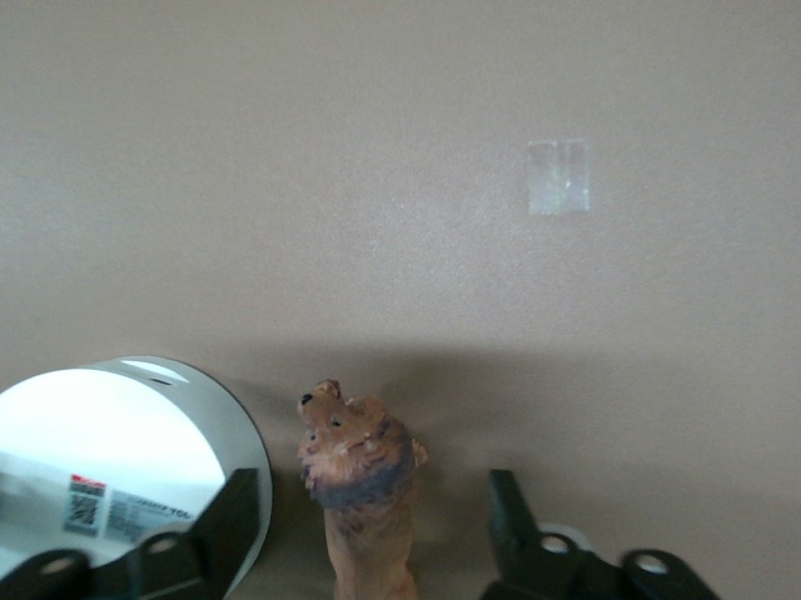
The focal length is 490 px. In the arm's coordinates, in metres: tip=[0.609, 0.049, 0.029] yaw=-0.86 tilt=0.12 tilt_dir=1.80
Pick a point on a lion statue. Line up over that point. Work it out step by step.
Lion statue: at (361, 480)
Spot straight below the gripper: (373, 488)
Error right in the picture ≈ 0.002 m
Error up in the picture ≈ 0.015 m
Picture right, in the arm's axes = (cos(yaw), sin(yaw)) = (cos(-0.86), sin(-0.86)) = (0.652, -0.758)
Picture up, in the arm's axes = (-sin(yaw), cos(yaw)) = (0.758, 0.652)
Move = error right × picture right + error up × picture up = 0.002 × (0.652, -0.758) + 0.015 × (0.758, 0.652) = (0.013, 0.008) m
New position = tip + move = (0.609, 0.049) + (0.013, 0.008) = (0.622, 0.057) m
Distance to move = √(0.013² + 0.008²) = 0.015 m
Lined up before moving (within 0.02 m)? 0.015 < 0.02, so yes
